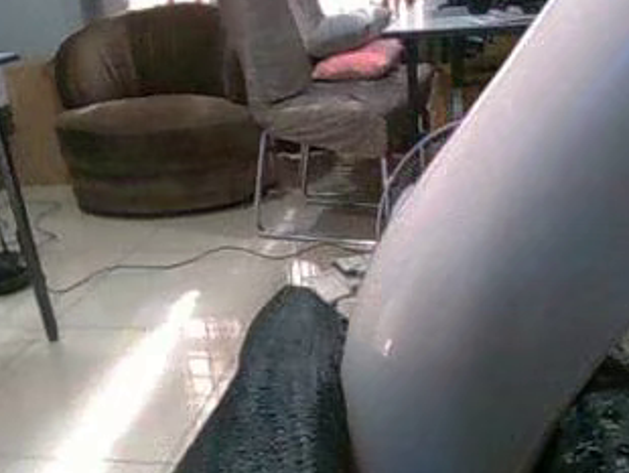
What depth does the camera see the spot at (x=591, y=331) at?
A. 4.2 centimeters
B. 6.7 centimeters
B
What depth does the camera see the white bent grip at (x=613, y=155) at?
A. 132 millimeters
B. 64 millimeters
B
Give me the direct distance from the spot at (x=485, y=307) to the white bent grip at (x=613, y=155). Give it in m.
0.016 meters.
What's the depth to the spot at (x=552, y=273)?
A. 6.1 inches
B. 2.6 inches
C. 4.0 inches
B
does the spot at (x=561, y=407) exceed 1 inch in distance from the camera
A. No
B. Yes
B
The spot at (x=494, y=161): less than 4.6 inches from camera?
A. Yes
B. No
A
